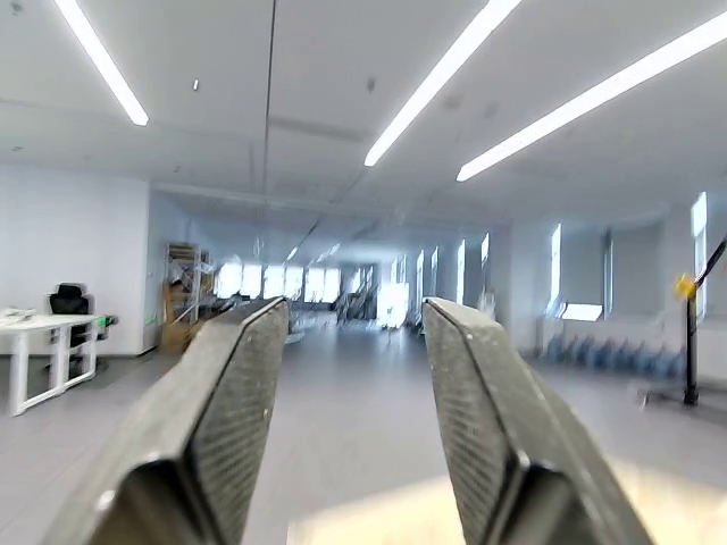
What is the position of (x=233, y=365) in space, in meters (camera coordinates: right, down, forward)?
(-0.024, 0.014, 0.065)

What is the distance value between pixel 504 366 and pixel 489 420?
11 millimetres

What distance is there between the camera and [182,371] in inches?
2.46

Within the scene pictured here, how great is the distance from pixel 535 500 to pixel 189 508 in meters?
0.052

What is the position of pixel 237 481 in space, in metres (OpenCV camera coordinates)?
(-0.023, 0.036, 0.064)

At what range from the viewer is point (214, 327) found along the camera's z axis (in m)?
0.073

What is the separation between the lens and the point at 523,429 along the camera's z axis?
0.054 meters

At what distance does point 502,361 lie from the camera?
2.50 inches

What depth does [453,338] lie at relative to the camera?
7.3 centimetres

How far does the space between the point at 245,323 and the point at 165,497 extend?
33mm

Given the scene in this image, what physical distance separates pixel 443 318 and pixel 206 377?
51 mm

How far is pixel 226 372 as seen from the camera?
2.46 inches

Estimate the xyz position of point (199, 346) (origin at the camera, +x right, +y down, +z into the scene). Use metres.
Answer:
(-0.032, 0.011, 0.068)

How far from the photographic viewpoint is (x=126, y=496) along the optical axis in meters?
0.047

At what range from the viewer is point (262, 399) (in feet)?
0.254

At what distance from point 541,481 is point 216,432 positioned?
2.01 inches

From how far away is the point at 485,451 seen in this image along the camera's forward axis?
2.27 inches
